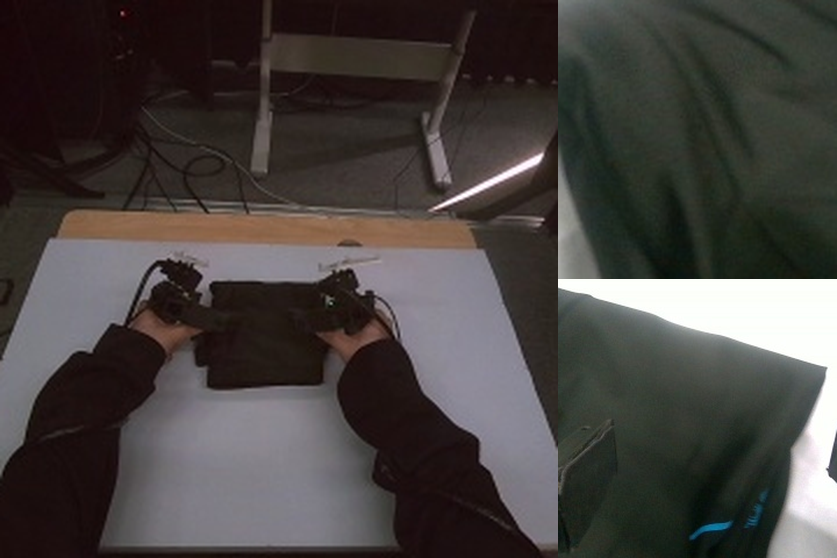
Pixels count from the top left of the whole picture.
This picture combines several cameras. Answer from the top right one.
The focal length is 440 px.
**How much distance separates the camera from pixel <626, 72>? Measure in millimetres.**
127 millimetres.

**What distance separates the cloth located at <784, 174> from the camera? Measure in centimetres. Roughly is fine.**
13 centimetres.

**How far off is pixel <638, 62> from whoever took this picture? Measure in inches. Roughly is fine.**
5 inches.

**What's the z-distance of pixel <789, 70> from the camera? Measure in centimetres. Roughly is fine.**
16 centimetres.

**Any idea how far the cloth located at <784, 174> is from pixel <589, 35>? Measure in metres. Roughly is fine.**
0.07 metres.

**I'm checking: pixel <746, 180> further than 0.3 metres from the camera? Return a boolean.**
False

